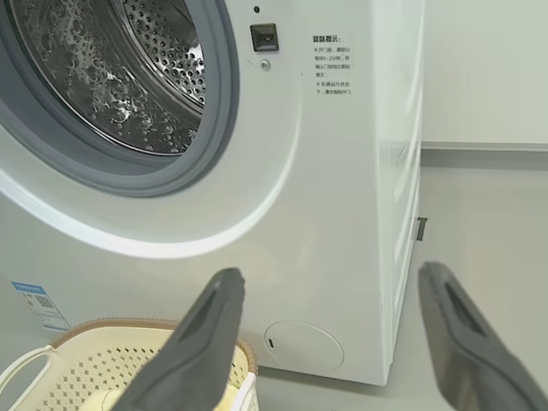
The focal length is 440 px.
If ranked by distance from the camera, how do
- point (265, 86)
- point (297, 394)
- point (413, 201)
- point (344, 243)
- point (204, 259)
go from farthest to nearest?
point (413, 201)
point (297, 394)
point (204, 259)
point (344, 243)
point (265, 86)

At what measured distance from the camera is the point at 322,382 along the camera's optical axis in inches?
24.10

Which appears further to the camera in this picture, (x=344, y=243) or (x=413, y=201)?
(x=413, y=201)

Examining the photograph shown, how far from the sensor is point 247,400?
0.45 m

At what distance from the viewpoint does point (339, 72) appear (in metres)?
0.35

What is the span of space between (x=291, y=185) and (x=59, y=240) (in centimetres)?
34.8

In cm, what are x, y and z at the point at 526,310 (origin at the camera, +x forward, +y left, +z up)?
(65.1, -39.4, -16.6)

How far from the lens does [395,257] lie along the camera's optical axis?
0.56m

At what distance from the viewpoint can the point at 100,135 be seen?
58.6 cm

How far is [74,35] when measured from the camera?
0.67m

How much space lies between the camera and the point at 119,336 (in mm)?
602

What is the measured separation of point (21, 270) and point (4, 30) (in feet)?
1.10

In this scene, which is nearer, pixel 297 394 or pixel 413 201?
pixel 297 394

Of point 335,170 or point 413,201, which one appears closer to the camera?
point 335,170

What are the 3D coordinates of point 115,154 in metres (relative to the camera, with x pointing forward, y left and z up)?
(0.562, 0.188, 0.060)

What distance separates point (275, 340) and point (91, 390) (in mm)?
255

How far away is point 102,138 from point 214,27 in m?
0.27

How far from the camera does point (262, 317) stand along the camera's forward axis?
0.56 metres

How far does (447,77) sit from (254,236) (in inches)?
26.02

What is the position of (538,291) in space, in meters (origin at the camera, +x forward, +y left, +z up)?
(0.678, -0.432, -0.141)

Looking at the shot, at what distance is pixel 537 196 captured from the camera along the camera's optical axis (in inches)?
35.08

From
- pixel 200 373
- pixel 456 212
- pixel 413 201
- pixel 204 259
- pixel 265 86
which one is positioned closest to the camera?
pixel 200 373

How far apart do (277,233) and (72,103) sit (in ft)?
1.09
